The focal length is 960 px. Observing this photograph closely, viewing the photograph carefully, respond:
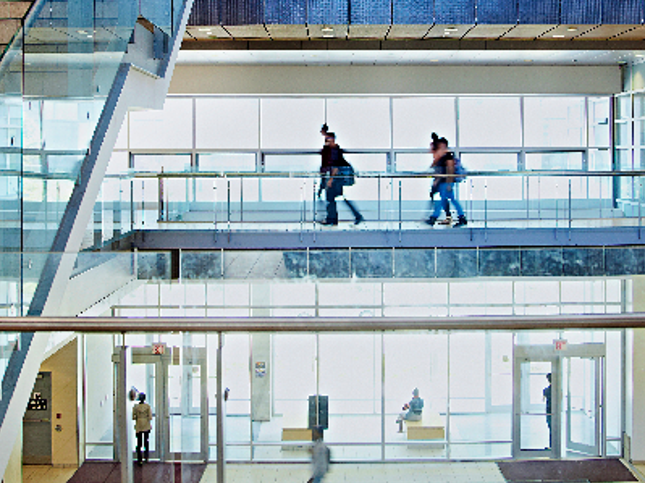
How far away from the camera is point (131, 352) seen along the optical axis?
2373 millimetres

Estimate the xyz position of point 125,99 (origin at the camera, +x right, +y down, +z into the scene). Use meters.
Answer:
(-1.28, -0.93, 6.23)

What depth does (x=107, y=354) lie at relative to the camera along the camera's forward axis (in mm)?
2381

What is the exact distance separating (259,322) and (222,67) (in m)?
18.1

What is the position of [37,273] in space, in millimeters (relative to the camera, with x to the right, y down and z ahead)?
(-1216, 129, 4196)

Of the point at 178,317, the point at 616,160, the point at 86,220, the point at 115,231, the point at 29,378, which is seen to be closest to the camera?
the point at 178,317

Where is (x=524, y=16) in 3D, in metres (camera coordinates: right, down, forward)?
(2.98, -3.31, 13.83)

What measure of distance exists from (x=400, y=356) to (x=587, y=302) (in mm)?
1875

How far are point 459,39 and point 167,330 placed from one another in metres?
14.7

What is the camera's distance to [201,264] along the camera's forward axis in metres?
13.5

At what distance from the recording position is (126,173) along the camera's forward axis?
1274 centimetres

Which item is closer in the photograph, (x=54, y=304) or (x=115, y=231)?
(x=54, y=304)

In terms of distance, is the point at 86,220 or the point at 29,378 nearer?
the point at 29,378

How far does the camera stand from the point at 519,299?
13.3m

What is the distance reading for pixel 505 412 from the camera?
2451mm

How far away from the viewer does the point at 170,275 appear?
13393 mm

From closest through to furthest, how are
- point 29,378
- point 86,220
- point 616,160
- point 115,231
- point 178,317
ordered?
point 178,317
point 29,378
point 86,220
point 115,231
point 616,160

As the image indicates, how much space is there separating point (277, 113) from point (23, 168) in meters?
17.2

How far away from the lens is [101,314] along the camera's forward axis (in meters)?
2.52

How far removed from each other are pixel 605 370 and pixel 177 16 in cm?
624

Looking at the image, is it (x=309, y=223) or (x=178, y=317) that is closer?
(x=178, y=317)

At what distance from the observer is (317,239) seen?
13.4 m

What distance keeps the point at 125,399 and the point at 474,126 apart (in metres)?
19.4
